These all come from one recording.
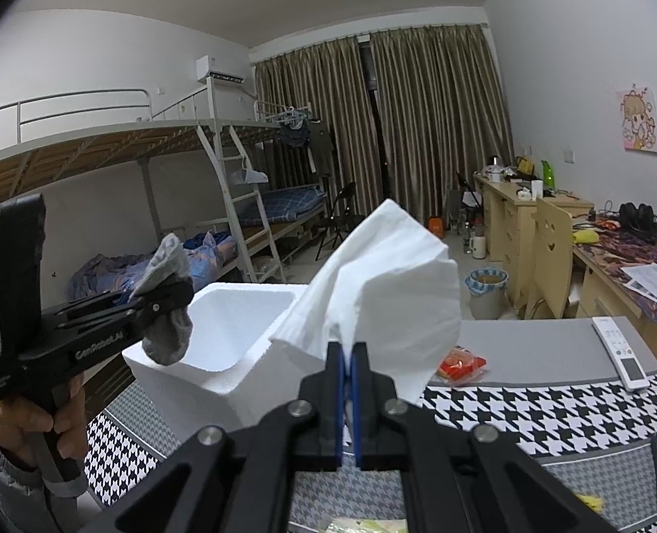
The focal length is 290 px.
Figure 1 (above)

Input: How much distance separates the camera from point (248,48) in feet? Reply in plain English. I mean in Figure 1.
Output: Relative to the camera, point (248,48) sits at a depth of 11.2ft.
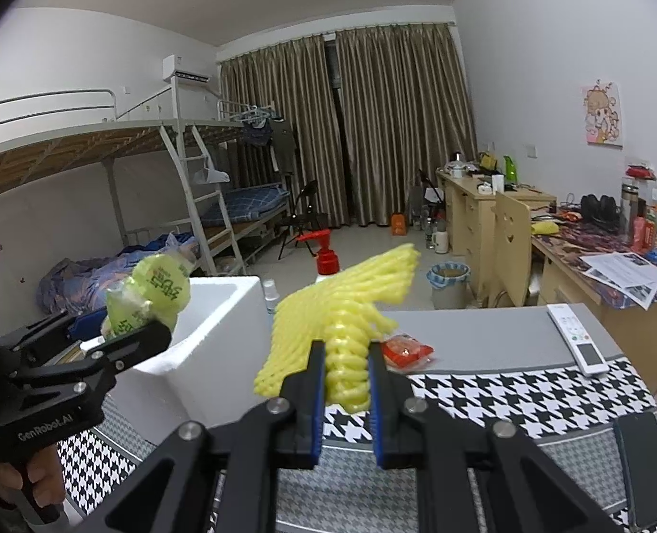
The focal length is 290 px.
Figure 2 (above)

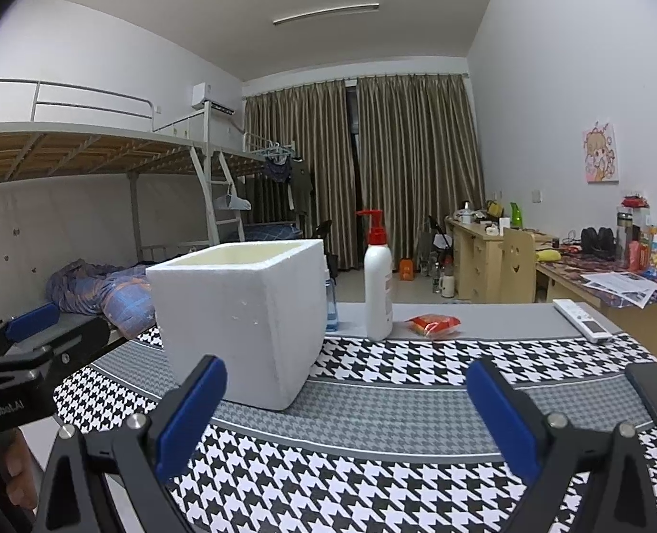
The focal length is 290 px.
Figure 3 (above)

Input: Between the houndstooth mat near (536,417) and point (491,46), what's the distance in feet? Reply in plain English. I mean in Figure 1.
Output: The 3D distance between the houndstooth mat near (536,417) and point (491,46) comes to 13.3ft.
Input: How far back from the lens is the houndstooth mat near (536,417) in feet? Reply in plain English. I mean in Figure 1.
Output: The range from the camera to the houndstooth mat near (536,417) is 0.8ft.
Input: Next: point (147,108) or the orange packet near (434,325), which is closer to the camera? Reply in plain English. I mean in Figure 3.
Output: The nearer to the camera, of point (147,108) and the orange packet near (434,325), is the orange packet near (434,325).
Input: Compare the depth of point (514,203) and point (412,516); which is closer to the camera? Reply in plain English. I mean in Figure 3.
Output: Comparing point (514,203) and point (412,516), the smaller distance from the camera belongs to point (412,516).
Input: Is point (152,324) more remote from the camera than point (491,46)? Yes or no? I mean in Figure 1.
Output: No.
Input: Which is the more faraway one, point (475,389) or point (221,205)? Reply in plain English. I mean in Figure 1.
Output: Of point (475,389) and point (221,205), the more distant from the viewpoint is point (221,205).
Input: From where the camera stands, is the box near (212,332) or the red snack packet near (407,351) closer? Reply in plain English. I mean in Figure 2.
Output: Between the box near (212,332) and the red snack packet near (407,351), the one closer to the camera is the box.
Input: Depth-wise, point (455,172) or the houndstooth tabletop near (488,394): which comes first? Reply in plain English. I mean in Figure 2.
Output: Between point (455,172) and the houndstooth tabletop near (488,394), the lens is nearest to the houndstooth tabletop near (488,394).
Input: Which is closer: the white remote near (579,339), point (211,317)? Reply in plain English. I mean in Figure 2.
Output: Weighing the white remote near (579,339) against point (211,317) for camera distance, the nearer is point (211,317).
